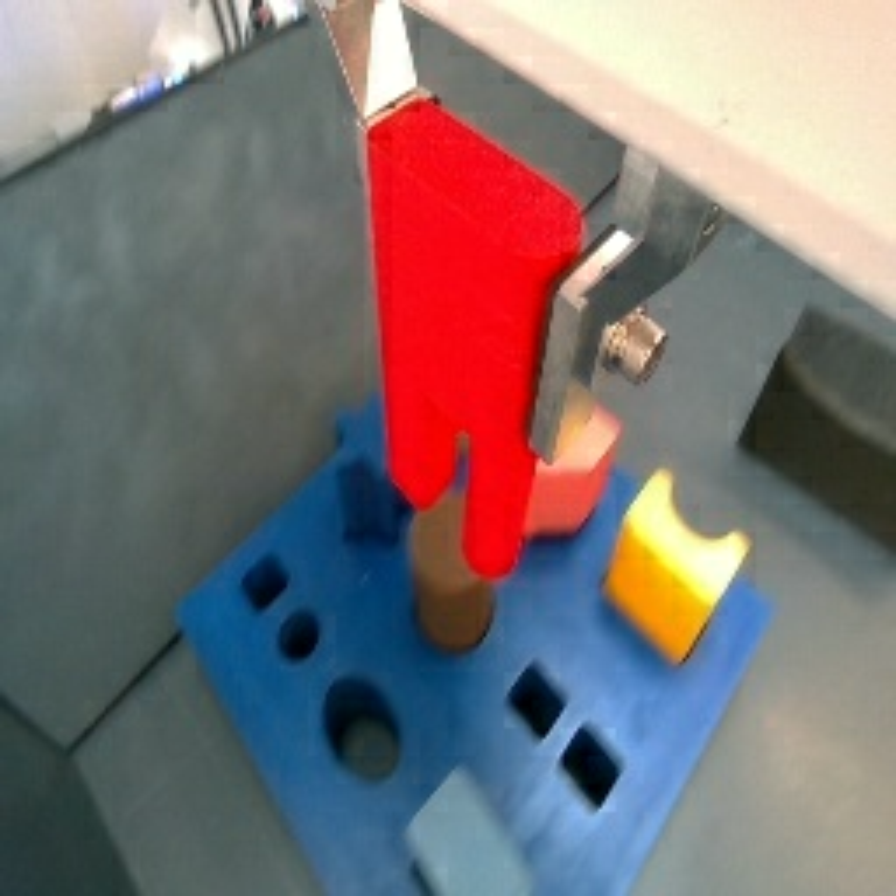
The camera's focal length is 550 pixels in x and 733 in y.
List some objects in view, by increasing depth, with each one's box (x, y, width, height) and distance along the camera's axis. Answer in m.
- light blue block: [406, 770, 130, 126], 0.194 m
- brown cylinder: [410, 494, 84, 157], 0.251 m
- yellow block: [606, 469, 143, 196], 0.252 m
- dark blue block: [182, 402, 588, 494], 0.270 m

